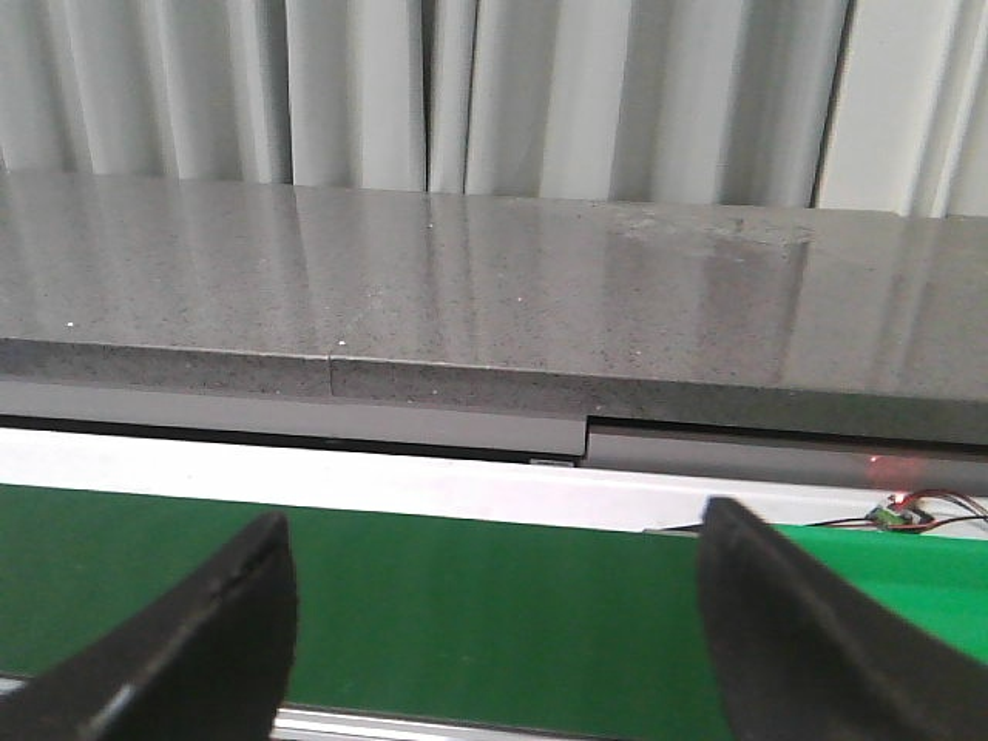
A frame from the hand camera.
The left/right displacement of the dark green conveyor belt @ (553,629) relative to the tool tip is 3.1 centimeters right.
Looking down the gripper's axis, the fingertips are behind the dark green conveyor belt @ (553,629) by 22.3 centimeters.
